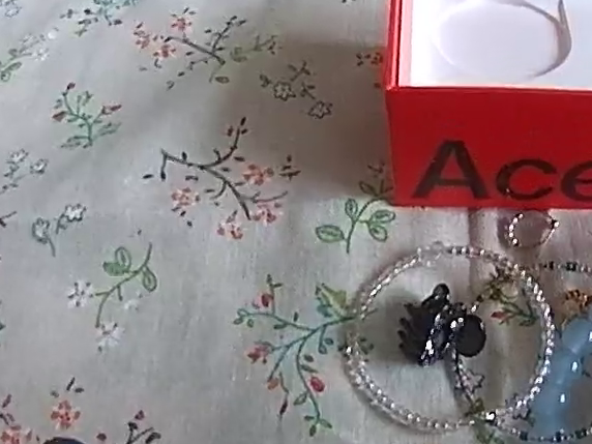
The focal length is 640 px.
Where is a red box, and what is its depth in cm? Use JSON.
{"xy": [530, 139], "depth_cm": 19.3}
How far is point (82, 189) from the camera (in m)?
0.231
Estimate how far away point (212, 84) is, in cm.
26.0
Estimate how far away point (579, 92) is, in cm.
17.4
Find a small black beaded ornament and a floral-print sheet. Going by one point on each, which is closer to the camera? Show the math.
Small black beaded ornament: pixel (438, 326), depth ≈ 19.4 cm
Floral-print sheet: pixel (81, 129), depth ≈ 26.0 cm
Depths: 19.4 < 26.0
Closer to the camera: small black beaded ornament
